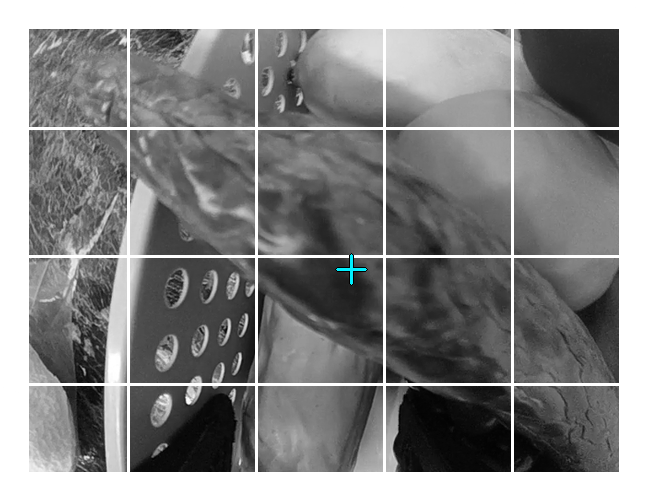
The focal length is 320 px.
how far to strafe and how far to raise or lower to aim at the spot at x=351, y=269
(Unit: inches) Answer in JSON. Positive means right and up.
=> {"right_in": 0.2, "up_in": 2.7}
